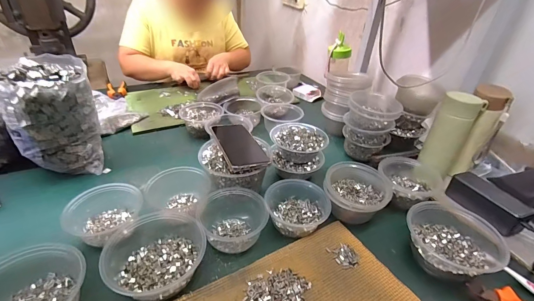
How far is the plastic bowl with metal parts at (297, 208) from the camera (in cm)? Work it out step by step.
Edges: (267, 207), (331, 207)
Physical span: about 11.7 cm
Span in the image = 331 - 267 = 64 px
Focal length: about 280 px
Distance from the camera = focal length * physical span / span in the image = 280 * 11.7 / 64 = 51.2 cm
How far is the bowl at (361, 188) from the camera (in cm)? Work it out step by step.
Edges: (323, 190), (392, 190)
Physical span: about 12.9 cm
Span in the image = 392 - 323 = 69 px
Distance from the camera = focal length * physical span / span in the image = 280 * 12.9 / 69 = 52.3 cm
